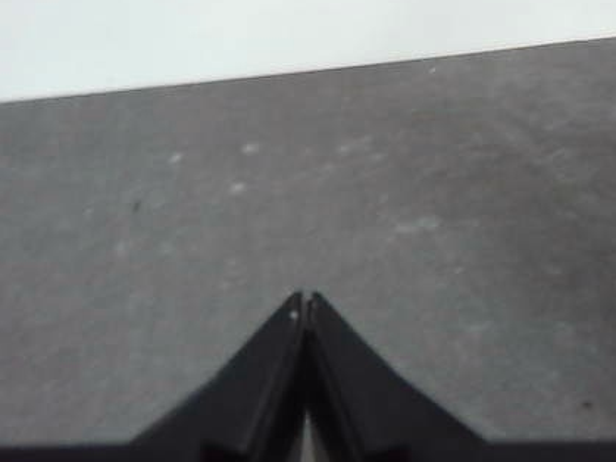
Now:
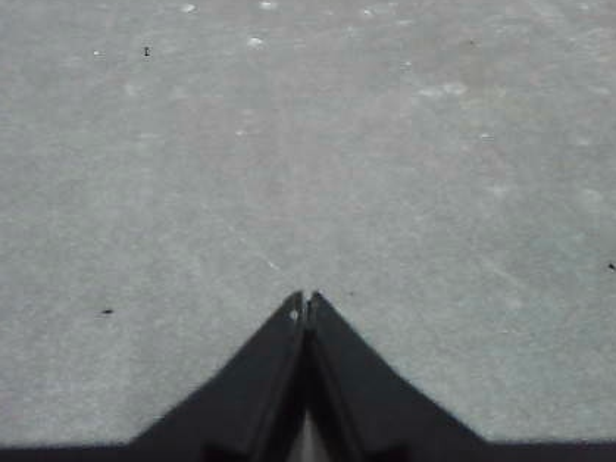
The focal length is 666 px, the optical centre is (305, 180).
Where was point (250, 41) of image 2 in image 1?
[234, 189]
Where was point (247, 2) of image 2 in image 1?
[231, 148]
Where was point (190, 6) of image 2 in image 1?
[177, 156]
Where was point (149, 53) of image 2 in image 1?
[138, 209]
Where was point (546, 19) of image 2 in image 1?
[513, 143]
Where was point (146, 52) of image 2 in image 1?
[135, 208]
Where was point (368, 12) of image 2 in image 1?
[344, 149]
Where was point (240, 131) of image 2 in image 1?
[225, 284]
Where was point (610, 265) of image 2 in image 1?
[586, 403]
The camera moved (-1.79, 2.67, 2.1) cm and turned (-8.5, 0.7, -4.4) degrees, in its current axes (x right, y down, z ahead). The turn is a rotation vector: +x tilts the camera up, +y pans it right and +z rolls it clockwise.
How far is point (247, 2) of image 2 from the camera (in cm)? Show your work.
In image 1: (231, 148)
Lens distortion: small
With the camera's turn undone = (231, 148) rotated by (8.5, -0.7, 4.4) degrees = (228, 41)
Disparity in y = 41 - 2 = 39 px
Pixels from centre = 41 - 180 = -139 px
Depth = (focal length * move down - pixels from centre * move ahead) / disparity = (666 * 2.67 - (-139) * 2.1) / 39 = (1778.22 - (-291.9)) / 39 = 2070.12 / 39 = 53.1 cm
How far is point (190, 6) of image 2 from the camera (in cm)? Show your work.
In image 1: (177, 156)
Lens distortion: small
With the camera's turn undone = (177, 156) rotated by (8.5, -0.7, 4.4) degrees = (172, 45)
Disparity in y = 45 - 6 = 39 px
Pixels from centre = 45 - 180 = -135 px
Depth = (focal length * move down - pixels from centre * move ahead) / disparity = (666 * 2.67 - (-135) * 2.1) / 39 = (1778.22 - (-283.5)) / 39 = 2061.72 / 39 = 52.9 cm
